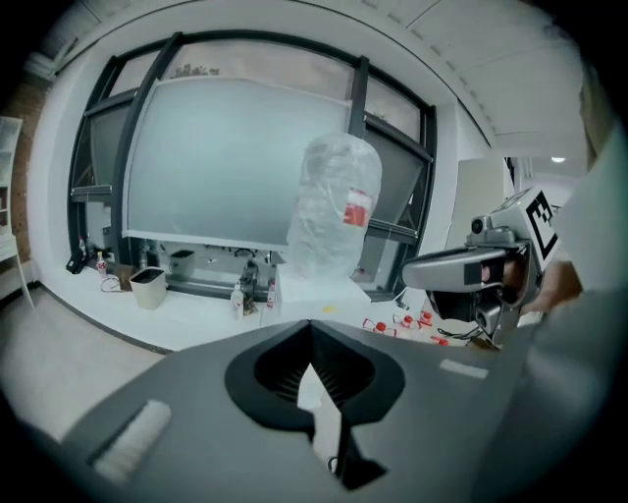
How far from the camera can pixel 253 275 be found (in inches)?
40.32

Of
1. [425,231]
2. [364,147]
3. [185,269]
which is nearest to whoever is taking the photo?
[364,147]

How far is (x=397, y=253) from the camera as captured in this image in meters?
1.520

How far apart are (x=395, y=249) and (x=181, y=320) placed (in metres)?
1.966

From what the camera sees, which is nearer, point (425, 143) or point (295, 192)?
point (295, 192)

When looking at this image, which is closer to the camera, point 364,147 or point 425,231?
point 364,147

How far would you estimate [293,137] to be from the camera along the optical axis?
87.5 centimetres

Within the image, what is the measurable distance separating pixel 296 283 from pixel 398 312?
4.148 feet

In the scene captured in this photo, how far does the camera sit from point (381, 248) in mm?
1413

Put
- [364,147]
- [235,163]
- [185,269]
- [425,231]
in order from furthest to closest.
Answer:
[425,231] → [185,269] → [235,163] → [364,147]

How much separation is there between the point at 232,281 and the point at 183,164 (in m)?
0.967

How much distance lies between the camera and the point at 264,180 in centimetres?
91.7

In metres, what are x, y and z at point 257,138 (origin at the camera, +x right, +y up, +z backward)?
(-0.364, 0.747, -0.820)

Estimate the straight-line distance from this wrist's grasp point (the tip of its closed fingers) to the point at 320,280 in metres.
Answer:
0.372

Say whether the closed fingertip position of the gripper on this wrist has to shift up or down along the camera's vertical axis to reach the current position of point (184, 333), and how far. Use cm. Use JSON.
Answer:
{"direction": "down", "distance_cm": 43.5}

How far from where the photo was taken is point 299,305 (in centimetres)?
41.0

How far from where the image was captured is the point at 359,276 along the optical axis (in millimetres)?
1432

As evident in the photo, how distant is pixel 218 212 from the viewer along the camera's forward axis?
89.6 cm

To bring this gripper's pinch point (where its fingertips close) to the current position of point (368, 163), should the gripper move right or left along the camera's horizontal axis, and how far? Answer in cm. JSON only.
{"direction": "right", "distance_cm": 15.7}

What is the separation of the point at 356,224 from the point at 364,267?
1.099 metres

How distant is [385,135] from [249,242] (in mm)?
1386

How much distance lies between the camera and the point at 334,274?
0.484m

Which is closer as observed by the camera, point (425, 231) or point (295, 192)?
point (295, 192)

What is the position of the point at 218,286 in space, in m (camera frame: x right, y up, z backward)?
(-0.750, -0.299, -1.051)

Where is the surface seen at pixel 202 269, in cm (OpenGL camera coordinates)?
(-90.7, -17.1, -105.8)

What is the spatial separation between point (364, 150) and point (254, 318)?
1047mm

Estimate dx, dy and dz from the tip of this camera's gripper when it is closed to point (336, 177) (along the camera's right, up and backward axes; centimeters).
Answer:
(5.8, 25.0, -26.8)
